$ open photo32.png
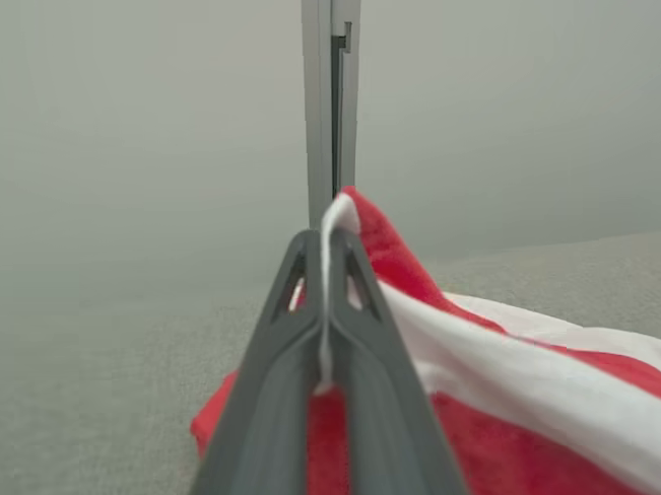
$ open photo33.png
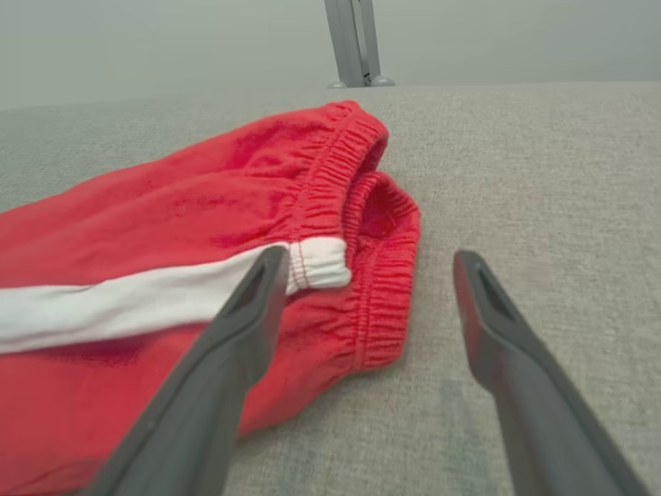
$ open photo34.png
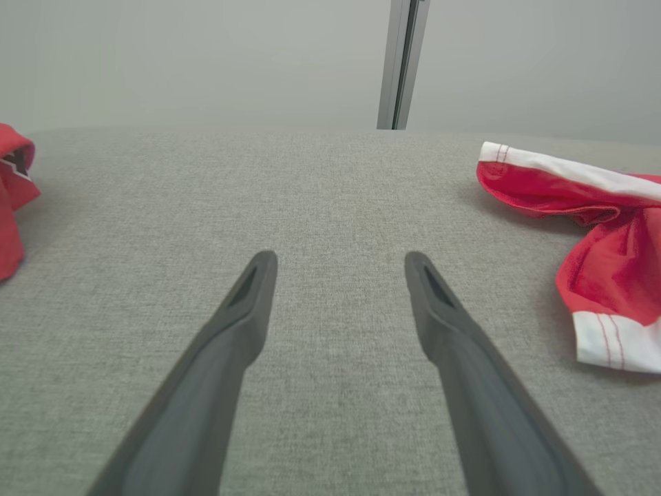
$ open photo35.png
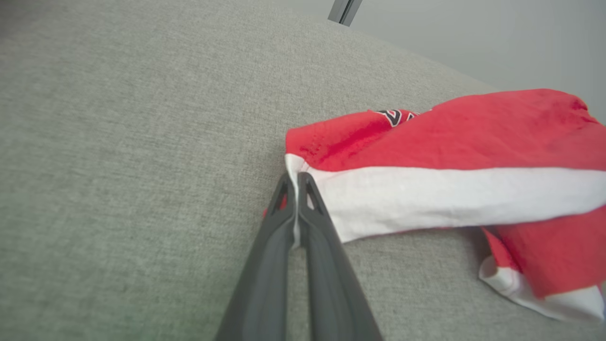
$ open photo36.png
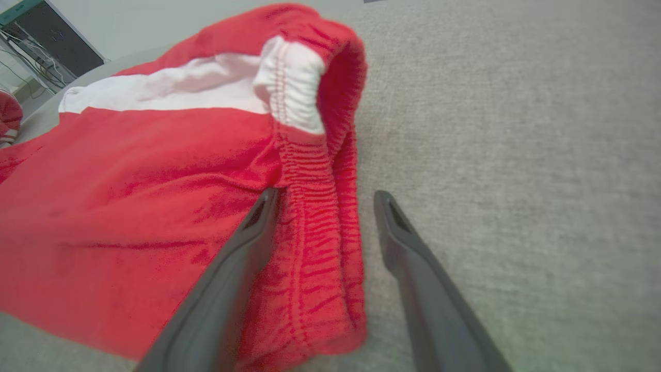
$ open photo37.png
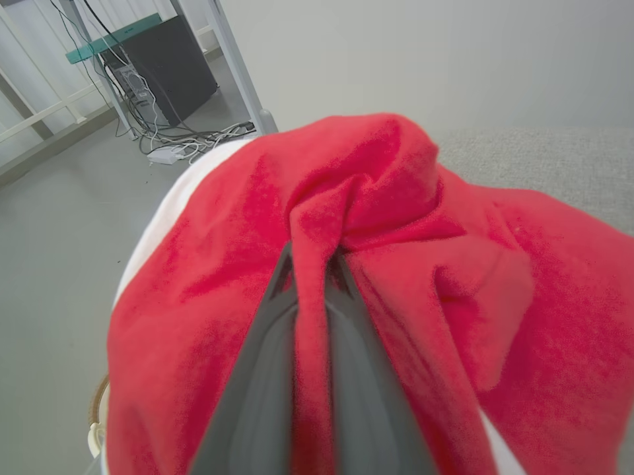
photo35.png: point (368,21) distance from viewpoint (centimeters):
58
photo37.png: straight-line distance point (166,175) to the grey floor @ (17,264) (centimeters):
63
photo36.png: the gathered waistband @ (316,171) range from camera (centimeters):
9
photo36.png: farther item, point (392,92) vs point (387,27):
point (387,27)
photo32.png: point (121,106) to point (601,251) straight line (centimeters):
48
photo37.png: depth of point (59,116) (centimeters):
206
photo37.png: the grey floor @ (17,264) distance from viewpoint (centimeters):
116
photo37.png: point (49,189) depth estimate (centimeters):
158
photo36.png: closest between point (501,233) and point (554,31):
point (501,233)
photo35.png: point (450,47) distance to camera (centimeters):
61
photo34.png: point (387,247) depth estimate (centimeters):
21
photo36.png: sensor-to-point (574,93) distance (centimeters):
10
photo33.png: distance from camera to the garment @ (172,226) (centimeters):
15
